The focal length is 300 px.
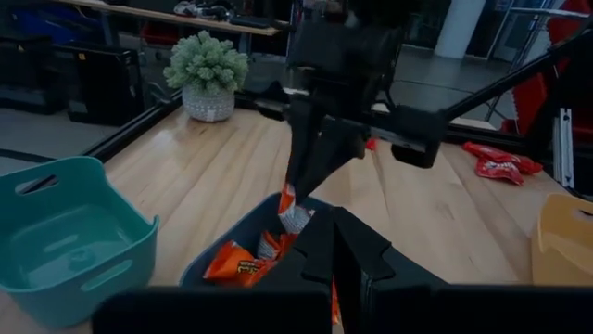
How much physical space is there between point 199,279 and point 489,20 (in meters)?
5.696

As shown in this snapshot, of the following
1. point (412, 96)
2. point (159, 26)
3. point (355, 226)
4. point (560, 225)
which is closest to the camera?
point (355, 226)

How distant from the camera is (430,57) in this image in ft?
16.753

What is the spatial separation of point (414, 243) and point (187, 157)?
0.331 metres

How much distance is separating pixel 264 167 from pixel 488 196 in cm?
35.1

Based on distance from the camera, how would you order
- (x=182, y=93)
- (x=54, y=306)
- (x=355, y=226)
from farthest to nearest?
(x=182, y=93)
(x=54, y=306)
(x=355, y=226)

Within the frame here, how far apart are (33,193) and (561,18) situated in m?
1.784

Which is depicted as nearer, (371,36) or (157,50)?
(371,36)

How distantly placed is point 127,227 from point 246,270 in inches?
5.87

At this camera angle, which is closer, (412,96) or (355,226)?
(355,226)

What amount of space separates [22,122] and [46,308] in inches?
103.21

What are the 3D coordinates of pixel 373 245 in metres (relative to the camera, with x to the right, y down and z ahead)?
(0.019, 0.019, 0.074)

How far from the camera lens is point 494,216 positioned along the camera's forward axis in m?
0.420

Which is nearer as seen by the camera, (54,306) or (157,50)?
(54,306)

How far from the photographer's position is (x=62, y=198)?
1.004 ft

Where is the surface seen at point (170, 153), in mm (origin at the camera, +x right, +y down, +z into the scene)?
(-192, -24, 447)

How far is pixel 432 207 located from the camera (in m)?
0.417

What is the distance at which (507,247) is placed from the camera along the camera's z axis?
0.367m

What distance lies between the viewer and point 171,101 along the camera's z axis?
55.9 centimetres

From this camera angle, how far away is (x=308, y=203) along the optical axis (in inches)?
11.23

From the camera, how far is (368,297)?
0.061 meters

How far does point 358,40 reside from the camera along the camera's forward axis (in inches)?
8.11

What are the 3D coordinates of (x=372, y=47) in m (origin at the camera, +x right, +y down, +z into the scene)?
(0.052, -0.087, 0.214)
